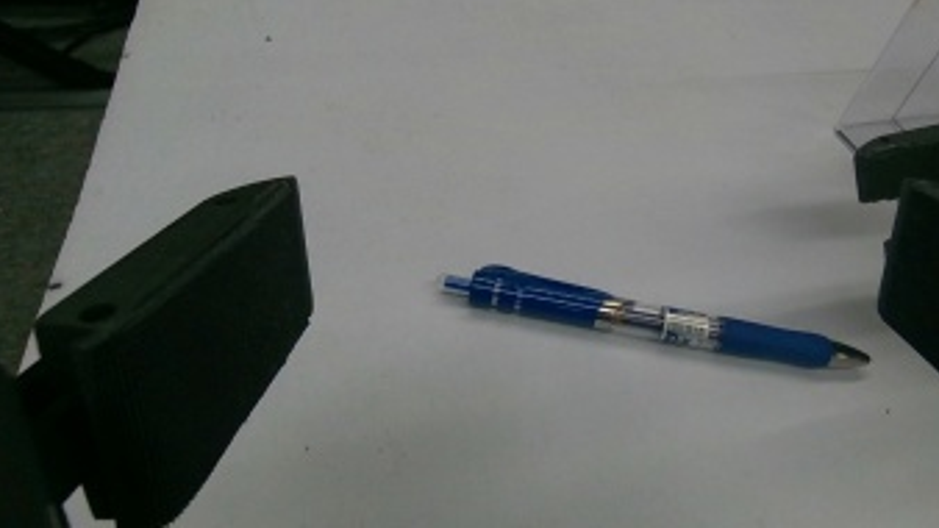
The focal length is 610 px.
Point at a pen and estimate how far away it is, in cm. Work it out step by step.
Location: (501, 287)
Opposite edges: (442, 277), (868, 360)
Apparent size = √((868 - 442)² + (360 - 277)²) = 434 px
Physical size ≈ 15.3 cm
Depth = focal length · physical size / apparent size = 610 · 15.3 / 434 = 21.5 cm
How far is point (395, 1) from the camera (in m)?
0.337
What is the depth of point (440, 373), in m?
0.190
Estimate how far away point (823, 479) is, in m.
0.186
